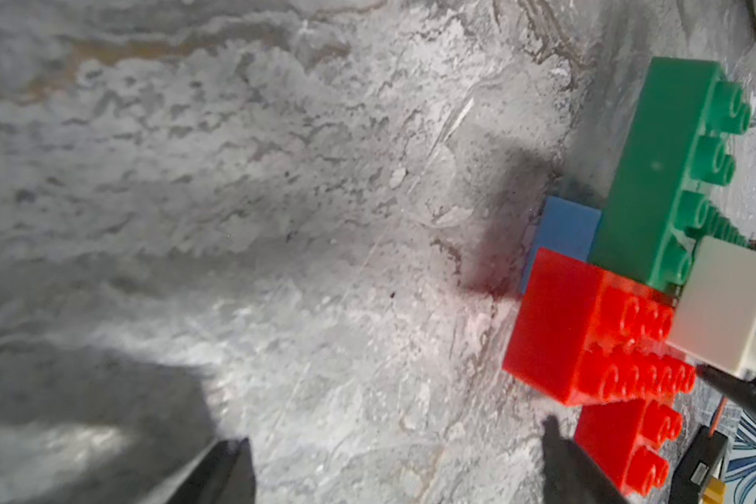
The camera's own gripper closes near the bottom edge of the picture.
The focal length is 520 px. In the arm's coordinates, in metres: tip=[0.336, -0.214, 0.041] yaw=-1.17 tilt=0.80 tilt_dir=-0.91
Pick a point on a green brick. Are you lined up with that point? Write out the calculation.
Green brick: at (660, 213)
Where the gripper would land, going straight down: (305, 393)
Offset right in the picture ≈ 0.096 m
Offset up in the picture ≈ 0.024 m
Picture right, in the arm's axes = (cos(yaw), sin(yaw)) = (cos(-1.17), sin(-1.17)) = (0.390, -0.921)
Picture up, in the arm's axes = (-sin(yaw), cos(yaw)) = (0.921, 0.390)
Move = offset right · picture right + offset up · picture up = 0.096 · (0.390, -0.921) + 0.024 · (0.921, 0.390) = (0.060, -0.079) m
Goal = tip + move = (0.336, -0.214) + (0.060, -0.079) = (0.396, -0.293) m
Length of the move = √(0.060² + (-0.079)²) = 0.099 m
Lined up (within 0.02 m)? 0.099 ≥ 0.02, so no
